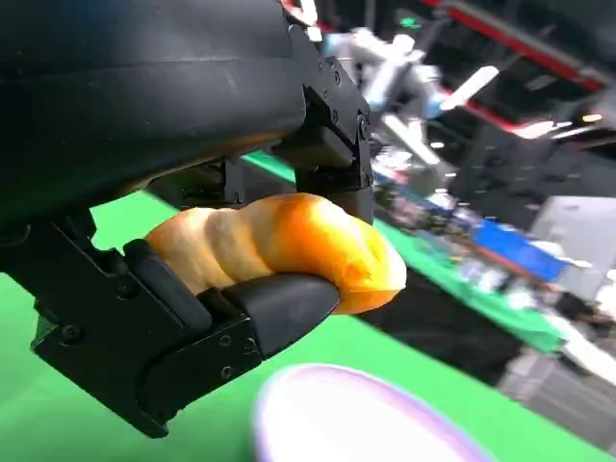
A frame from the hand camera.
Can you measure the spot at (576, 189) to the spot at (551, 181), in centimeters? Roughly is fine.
Just about 12 centimeters.

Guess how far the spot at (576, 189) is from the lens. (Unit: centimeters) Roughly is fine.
The spot at (576, 189) sits about 195 centimeters away.

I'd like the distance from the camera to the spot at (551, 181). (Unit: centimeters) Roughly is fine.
I'd estimate 202 centimeters.

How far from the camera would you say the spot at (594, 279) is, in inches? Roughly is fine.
Its depth is about 44 inches.

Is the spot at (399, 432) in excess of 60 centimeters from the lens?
no

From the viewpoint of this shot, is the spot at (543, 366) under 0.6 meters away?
no

